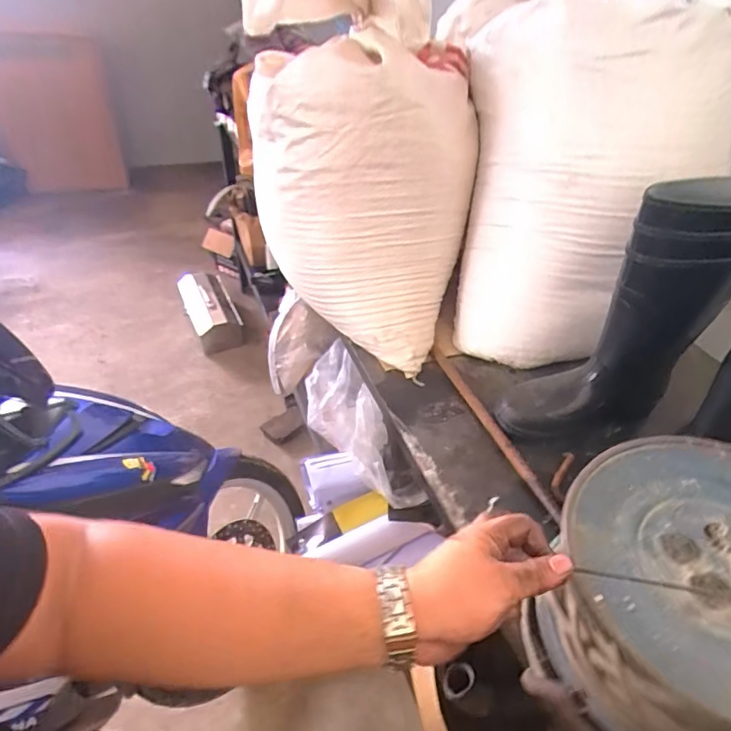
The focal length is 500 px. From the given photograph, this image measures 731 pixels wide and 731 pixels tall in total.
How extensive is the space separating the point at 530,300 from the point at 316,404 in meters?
0.53

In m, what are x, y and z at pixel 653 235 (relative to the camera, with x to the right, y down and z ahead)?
(0.330, -0.149, 0.577)

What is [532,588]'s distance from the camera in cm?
33.7

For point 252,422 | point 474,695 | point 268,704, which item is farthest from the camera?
point 252,422

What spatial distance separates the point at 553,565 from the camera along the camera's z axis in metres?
0.35

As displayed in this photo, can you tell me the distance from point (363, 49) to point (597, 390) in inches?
23.36

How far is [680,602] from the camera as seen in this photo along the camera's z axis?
0.40 meters

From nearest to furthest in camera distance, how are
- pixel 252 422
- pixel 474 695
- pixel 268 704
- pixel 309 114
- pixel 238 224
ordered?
pixel 309 114 < pixel 474 695 < pixel 268 704 < pixel 252 422 < pixel 238 224

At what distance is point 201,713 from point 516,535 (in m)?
1.19

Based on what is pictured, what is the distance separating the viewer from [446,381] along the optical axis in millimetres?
833

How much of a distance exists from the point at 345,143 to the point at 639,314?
0.46m

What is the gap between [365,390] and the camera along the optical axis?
1.09 meters

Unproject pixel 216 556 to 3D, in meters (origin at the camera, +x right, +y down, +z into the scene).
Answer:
(-0.101, 0.130, 0.343)

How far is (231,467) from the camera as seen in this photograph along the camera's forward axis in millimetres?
1219

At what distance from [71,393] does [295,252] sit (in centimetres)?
52.9

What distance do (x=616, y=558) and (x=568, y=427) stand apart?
316 millimetres

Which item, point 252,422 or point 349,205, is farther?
point 252,422

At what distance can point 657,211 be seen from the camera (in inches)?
22.03

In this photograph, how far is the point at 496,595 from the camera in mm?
328

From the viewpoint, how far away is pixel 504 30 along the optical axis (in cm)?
71.8

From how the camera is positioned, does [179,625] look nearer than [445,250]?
Yes

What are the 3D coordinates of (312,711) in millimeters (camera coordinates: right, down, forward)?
(-131, 848, 1234)

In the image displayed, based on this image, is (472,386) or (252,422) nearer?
(472,386)
